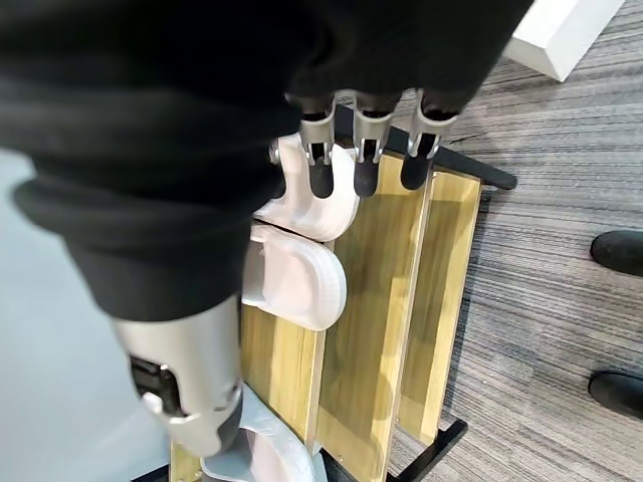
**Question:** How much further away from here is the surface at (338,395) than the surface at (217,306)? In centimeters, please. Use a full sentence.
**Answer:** The additional distance from the camera to the surface at (338,395), beyond the surface at (217,306), is 48.6cm.

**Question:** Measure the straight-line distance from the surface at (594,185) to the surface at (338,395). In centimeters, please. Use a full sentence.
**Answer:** The distance of the surface at (594,185) from the surface at (338,395) is about 53.9cm.

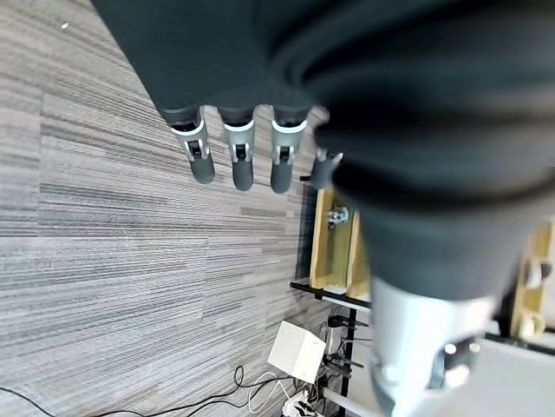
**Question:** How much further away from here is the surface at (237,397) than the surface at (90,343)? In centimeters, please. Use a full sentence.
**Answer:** The additional distance from the camera to the surface at (237,397), beyond the surface at (90,343), is 44.0cm.

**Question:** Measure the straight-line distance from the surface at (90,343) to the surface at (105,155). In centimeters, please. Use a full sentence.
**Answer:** The distance of the surface at (90,343) from the surface at (105,155) is about 43.4cm.

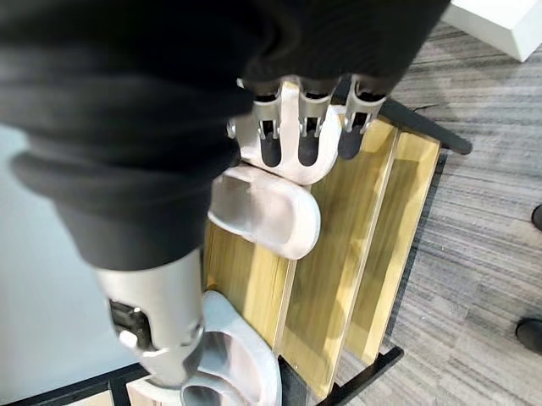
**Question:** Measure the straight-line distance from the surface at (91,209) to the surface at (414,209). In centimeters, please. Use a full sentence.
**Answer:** The distance of the surface at (91,209) from the surface at (414,209) is about 61.0cm.

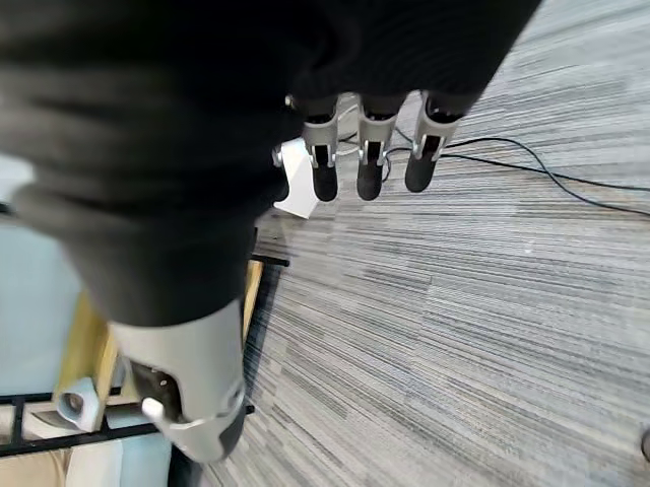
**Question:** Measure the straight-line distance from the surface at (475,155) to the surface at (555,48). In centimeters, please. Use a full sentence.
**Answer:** The distance of the surface at (475,155) from the surface at (555,48) is about 23.1cm.

